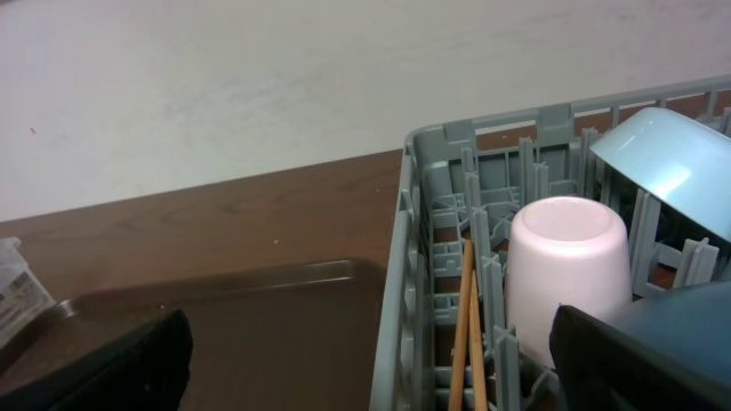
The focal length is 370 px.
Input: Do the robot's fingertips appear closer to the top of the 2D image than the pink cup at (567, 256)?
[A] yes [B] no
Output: B
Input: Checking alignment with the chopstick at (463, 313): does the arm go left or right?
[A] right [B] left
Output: A
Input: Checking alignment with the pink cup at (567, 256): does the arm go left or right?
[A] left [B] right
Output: B
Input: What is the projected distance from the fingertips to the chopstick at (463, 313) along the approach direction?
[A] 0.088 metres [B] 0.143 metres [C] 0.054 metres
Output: B
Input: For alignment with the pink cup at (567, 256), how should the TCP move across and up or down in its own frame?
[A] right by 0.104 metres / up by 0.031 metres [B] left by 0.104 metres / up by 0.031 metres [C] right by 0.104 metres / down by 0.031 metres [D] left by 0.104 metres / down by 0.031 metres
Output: C
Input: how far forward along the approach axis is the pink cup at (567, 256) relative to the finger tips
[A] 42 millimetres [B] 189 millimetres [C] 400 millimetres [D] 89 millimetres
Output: D
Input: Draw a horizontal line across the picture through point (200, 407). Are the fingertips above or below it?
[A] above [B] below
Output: A
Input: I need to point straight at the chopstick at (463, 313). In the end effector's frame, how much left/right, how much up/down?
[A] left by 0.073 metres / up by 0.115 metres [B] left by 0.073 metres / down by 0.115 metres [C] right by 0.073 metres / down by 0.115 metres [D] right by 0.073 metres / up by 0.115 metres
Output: C
